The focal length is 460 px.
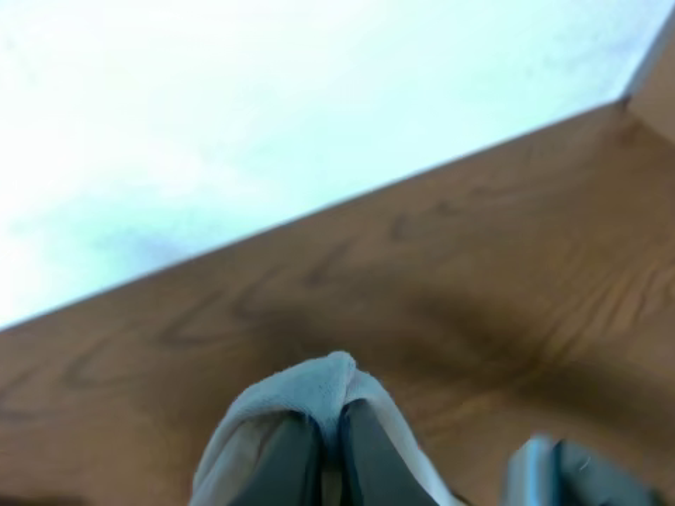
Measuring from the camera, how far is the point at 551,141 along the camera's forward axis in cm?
79.7

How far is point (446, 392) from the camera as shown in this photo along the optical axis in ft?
1.71

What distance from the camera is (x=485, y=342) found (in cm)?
56.2

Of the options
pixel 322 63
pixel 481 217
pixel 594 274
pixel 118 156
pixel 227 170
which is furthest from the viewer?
pixel 481 217

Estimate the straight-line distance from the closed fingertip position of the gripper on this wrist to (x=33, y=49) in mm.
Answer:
408

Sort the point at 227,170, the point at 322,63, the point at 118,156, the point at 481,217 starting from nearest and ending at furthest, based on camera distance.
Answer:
the point at 118,156, the point at 322,63, the point at 227,170, the point at 481,217

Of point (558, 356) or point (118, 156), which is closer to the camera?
point (118, 156)

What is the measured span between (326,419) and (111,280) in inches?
22.76

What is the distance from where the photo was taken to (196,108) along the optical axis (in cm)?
46.6

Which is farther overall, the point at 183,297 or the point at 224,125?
the point at 183,297

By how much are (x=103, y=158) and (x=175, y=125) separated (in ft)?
0.26

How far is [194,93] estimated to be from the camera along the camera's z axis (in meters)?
0.45

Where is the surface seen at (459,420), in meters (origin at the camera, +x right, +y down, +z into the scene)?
(0.133, 0.185, 0.503)

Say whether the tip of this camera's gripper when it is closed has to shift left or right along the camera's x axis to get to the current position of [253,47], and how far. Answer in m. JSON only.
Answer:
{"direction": "left", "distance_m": 0.080}

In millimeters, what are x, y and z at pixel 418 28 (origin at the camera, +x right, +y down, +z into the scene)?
(93, -260, 528)

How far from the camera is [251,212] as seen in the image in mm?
617

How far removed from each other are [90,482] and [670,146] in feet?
3.25

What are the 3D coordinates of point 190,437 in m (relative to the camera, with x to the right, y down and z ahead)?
(-0.157, 0.197, 0.483)

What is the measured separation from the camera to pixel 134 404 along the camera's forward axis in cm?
50.1

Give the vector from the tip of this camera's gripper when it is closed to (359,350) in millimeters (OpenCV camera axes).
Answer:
(28, 84, 455)

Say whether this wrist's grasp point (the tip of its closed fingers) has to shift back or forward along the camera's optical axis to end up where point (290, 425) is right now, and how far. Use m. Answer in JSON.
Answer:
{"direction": "back", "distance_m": 0.020}

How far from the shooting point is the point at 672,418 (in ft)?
1.68

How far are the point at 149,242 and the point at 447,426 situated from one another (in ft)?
1.36

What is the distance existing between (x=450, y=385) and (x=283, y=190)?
0.33 meters

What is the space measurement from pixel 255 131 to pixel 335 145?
0.12 metres

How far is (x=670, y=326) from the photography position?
0.58m

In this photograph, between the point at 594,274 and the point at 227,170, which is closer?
the point at 227,170
